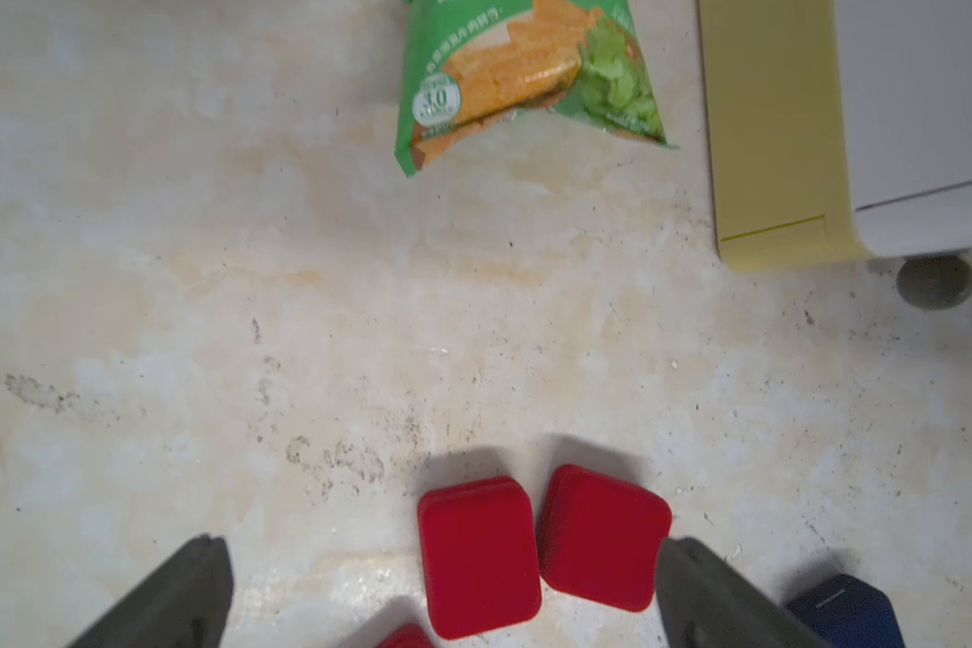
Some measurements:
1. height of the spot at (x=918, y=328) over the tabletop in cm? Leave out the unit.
0.0
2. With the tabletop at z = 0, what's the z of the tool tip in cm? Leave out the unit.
13.4
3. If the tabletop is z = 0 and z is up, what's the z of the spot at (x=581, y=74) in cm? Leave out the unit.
5.6
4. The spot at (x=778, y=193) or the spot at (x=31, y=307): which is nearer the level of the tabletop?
spot at (x=31, y=307)
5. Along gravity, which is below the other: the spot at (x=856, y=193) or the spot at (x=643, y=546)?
spot at (x=643, y=546)
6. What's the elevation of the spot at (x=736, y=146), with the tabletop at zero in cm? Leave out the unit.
2.1
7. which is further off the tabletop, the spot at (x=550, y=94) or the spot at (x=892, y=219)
spot at (x=892, y=219)
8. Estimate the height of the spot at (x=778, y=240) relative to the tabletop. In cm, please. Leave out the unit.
4.0
